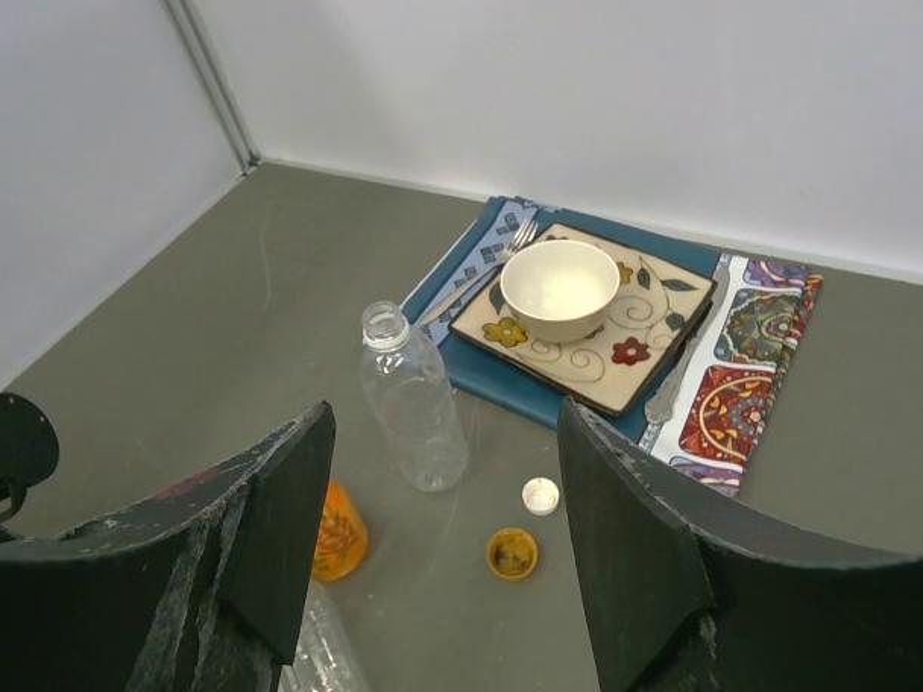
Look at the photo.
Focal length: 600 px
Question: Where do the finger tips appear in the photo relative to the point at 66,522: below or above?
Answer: The finger tips appear above the point at 66,522 in the photo.

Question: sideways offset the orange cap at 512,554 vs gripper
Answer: Roughly 4.7cm to the right.

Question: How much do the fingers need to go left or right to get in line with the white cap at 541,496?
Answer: 7.4cm to the right.

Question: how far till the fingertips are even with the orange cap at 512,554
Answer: The orange cap at 512,554 is 9.3cm ahead.

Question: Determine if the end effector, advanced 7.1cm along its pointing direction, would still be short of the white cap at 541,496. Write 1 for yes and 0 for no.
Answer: 1

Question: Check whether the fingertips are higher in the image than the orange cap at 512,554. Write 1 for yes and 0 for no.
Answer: 1.

